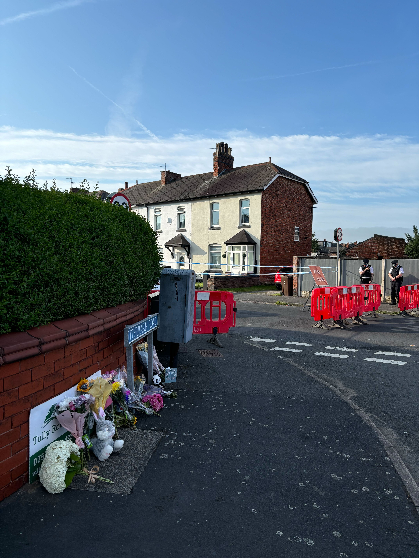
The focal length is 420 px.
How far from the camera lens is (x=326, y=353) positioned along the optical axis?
28.5ft

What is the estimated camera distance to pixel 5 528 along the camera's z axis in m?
2.73

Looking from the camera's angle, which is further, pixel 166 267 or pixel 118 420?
pixel 166 267

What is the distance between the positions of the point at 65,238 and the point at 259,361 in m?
4.84

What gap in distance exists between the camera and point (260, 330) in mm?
11344

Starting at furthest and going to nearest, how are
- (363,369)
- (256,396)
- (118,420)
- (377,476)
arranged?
(363,369) > (256,396) > (118,420) > (377,476)

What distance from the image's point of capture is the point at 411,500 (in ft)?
10.6

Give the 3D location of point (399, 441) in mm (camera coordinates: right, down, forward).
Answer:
(1996, 1705, 4398)

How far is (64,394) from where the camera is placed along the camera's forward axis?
12.1 ft

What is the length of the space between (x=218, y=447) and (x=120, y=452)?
36.5 inches

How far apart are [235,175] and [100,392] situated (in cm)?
2995

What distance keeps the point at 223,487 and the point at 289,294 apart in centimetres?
1826

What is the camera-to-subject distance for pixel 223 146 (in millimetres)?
33969

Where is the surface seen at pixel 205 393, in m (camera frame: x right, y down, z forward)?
(-0.05, 1.55, 5.69)

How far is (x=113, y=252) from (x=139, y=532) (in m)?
3.11

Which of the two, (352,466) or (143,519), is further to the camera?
(352,466)

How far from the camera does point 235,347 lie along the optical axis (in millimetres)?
8945

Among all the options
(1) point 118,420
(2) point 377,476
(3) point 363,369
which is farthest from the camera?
(3) point 363,369

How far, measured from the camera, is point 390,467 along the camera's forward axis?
3.75 metres

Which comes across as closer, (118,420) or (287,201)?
(118,420)

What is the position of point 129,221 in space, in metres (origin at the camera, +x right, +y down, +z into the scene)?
(-1.17, -0.84, 6.14)

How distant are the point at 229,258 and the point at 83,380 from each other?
2683 centimetres

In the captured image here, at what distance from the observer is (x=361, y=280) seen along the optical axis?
655 inches
